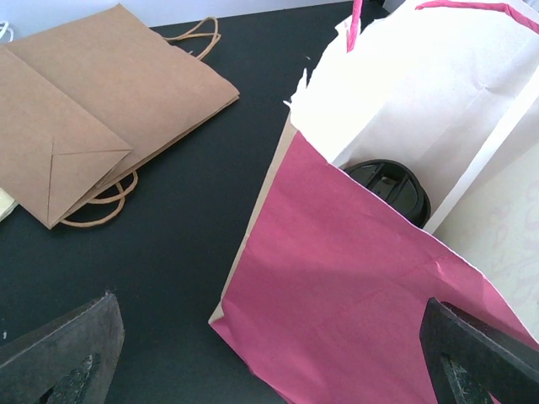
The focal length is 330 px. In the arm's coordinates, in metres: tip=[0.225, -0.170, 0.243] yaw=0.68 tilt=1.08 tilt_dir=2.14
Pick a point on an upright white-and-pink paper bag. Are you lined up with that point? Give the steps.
Upright white-and-pink paper bag: at (354, 278)
Spot straight below the gripper: (218, 395)
Error right in the image ≈ 0.032 m
Error up in the image ≈ 0.019 m
Image right, in the arm's axes = (cos(yaw), sin(yaw)) = (cos(0.68), sin(0.68)) = (0.778, 0.629)
Image up, in the arm's axes = (-sin(yaw), cos(yaw)) = (-0.629, 0.778)
Move = error right × image right + error up × image up = 0.032 × (0.778, 0.629) + 0.019 × (-0.629, 0.778) = (0.013, 0.035) m
Goal = tip + move = (0.225, -0.170) + (0.013, 0.035) = (0.238, -0.135) m
Length of the move = √(0.013² + 0.035²) = 0.037 m
Lined up (within 0.02 m)? 0.037 ≥ 0.02, so no
